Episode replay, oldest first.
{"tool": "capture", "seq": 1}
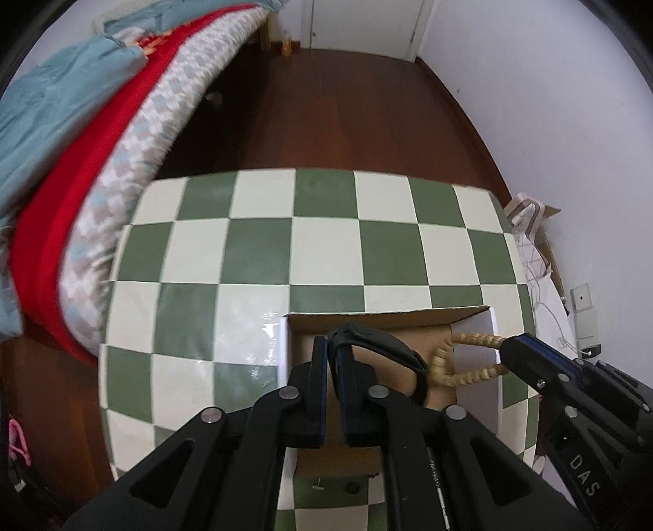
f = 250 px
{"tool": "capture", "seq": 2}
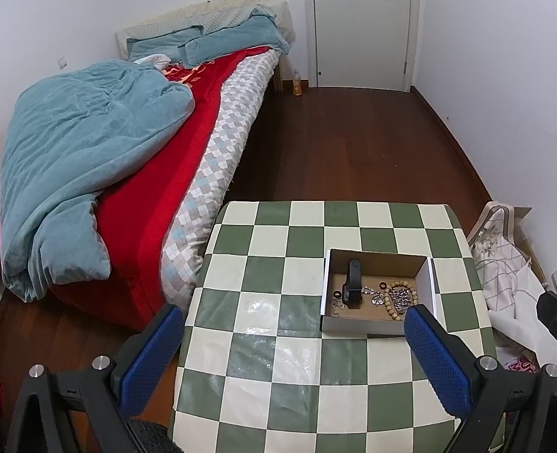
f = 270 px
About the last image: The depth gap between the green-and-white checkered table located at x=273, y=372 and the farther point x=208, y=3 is one hundred sixteen centimetres.
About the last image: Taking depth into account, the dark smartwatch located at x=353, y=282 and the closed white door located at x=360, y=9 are two hundred eighteen centimetres apart.
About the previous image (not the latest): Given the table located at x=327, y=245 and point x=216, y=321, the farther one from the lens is the table located at x=327, y=245.
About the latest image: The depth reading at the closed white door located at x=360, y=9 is one hundred fifty-three centimetres.
